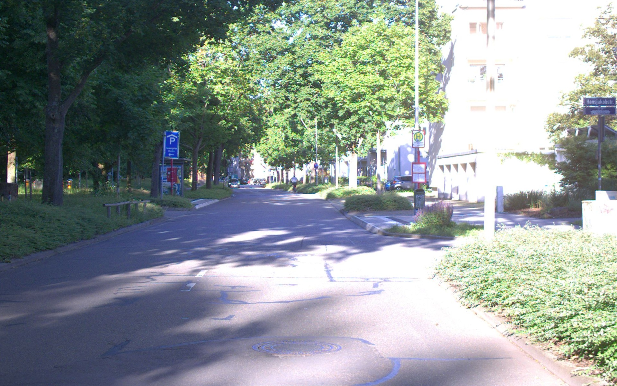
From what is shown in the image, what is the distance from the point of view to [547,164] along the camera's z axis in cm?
5129

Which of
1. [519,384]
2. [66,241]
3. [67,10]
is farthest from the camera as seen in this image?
[67,10]

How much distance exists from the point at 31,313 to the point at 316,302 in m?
3.36

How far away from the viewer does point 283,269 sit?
17960 mm

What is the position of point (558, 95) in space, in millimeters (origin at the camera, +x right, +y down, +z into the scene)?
(16216, -6004, 70884)

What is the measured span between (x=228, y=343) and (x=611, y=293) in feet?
11.2

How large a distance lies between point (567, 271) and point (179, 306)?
4.56 m

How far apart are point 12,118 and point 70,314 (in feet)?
76.7

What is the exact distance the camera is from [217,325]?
1130cm

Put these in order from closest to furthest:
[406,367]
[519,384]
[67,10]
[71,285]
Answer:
[519,384] → [406,367] → [71,285] → [67,10]

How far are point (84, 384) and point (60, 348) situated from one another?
1902 mm

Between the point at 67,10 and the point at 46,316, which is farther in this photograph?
the point at 67,10

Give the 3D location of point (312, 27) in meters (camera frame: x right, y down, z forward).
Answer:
(0.40, -10.10, 69.36)

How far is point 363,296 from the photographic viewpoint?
1410cm

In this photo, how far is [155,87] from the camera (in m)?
40.9

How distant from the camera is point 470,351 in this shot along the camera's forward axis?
9558mm

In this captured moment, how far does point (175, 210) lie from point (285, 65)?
995 inches

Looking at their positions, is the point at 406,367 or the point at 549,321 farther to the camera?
the point at 549,321

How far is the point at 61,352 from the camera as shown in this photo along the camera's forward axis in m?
9.58

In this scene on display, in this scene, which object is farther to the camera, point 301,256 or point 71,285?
point 301,256

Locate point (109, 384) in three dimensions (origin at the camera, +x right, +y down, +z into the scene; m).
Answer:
(-1.43, 1.40, 7.99)

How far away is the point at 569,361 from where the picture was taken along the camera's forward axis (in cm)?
863

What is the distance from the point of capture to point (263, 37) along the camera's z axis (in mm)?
69432
